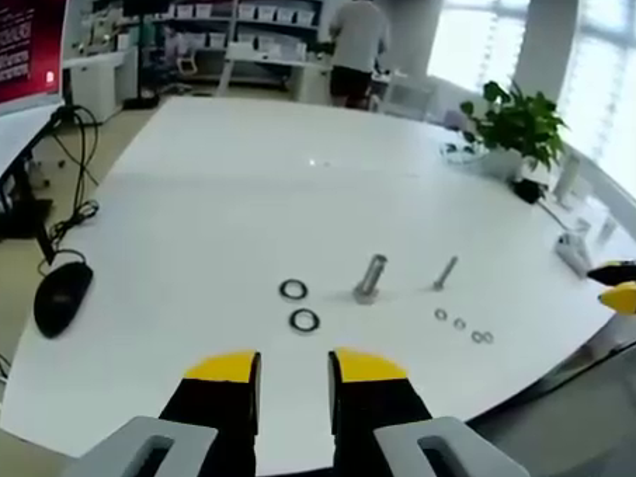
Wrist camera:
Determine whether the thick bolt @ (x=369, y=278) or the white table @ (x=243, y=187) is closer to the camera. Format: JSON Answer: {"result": "thick bolt"}
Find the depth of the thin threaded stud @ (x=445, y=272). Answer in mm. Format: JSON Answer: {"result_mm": 397}
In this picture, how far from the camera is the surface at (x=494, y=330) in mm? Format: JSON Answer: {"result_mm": 366}
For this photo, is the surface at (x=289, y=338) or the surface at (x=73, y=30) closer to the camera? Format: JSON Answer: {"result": "surface at (x=289, y=338)"}
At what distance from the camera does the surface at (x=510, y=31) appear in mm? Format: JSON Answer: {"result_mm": 2099}
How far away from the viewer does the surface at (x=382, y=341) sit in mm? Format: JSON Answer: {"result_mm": 330}
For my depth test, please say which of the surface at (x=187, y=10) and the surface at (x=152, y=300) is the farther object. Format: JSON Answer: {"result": "surface at (x=187, y=10)"}
